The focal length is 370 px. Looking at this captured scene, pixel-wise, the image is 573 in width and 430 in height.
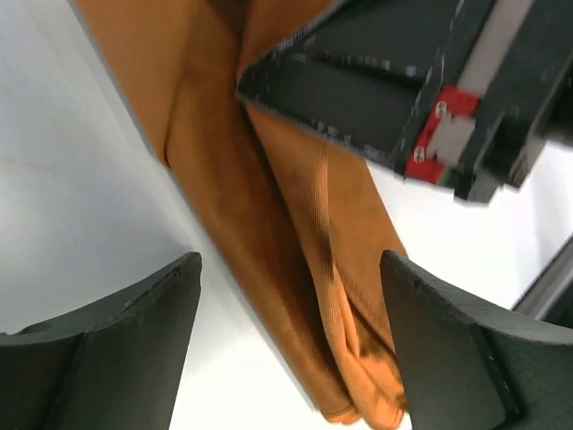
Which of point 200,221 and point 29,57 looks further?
point 200,221

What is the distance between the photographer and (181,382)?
0.157 m

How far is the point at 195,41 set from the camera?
14.3cm

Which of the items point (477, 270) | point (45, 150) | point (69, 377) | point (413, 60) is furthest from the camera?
point (477, 270)

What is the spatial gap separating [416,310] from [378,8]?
9.3 centimetres

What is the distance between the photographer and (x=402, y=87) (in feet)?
0.341

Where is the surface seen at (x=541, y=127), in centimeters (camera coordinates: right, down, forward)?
(5.9, -2.0, 8.2)

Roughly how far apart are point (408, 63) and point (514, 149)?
4.0 centimetres

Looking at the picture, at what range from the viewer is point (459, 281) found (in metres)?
0.273

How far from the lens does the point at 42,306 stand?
12.6 cm

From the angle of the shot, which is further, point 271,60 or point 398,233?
point 398,233

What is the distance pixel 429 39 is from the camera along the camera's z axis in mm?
100

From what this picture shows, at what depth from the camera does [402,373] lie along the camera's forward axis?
0.122 meters

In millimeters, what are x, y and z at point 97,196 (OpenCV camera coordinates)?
(-68, -7, 132)

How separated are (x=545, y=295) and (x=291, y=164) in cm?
36.7

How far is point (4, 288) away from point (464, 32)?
0.151 metres

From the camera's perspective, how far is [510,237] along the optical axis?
1.027 ft

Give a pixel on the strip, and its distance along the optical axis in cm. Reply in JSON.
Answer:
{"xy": [262, 223], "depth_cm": 16.6}
